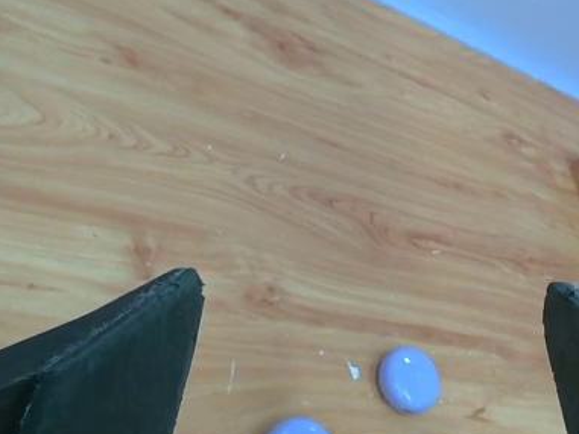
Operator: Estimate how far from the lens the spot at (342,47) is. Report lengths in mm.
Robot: about 643mm
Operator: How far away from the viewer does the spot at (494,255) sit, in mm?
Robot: about 573mm
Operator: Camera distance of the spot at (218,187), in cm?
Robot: about 46.7cm
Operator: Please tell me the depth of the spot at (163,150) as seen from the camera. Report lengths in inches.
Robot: about 18.2in
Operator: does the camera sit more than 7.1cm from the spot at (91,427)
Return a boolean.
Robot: true
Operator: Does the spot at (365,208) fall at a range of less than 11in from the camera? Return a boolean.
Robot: false
